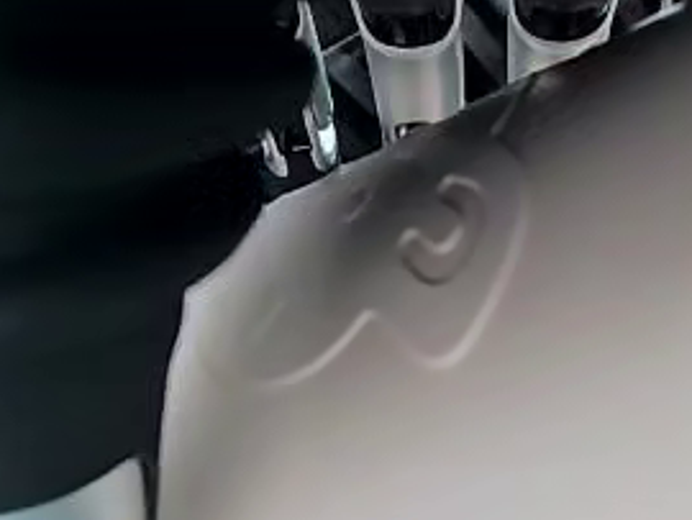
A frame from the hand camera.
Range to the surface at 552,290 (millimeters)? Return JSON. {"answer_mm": 70}
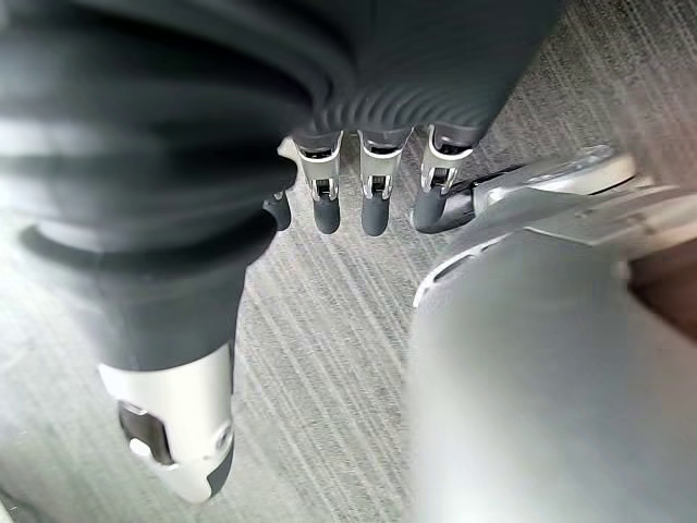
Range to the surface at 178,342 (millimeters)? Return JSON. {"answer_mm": 62}
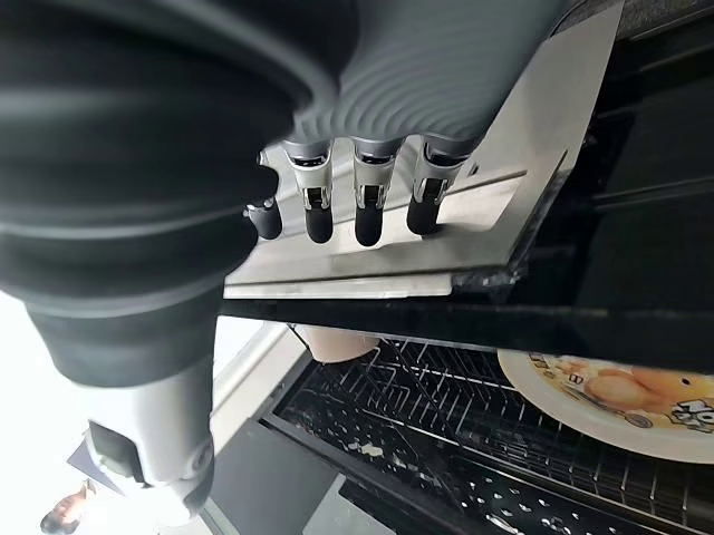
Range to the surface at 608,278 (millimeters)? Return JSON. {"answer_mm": 105}
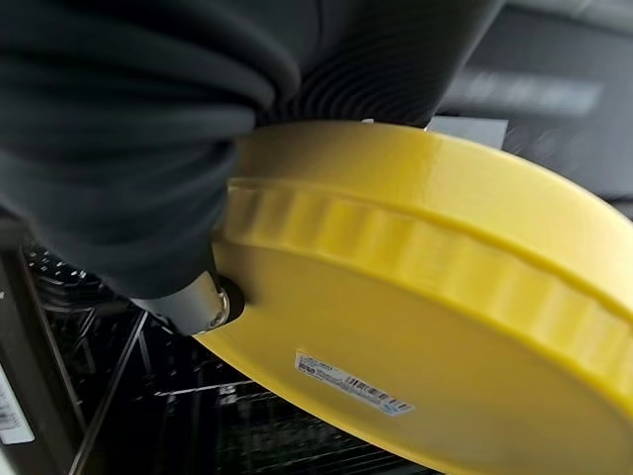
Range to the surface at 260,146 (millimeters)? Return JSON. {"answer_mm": 87}
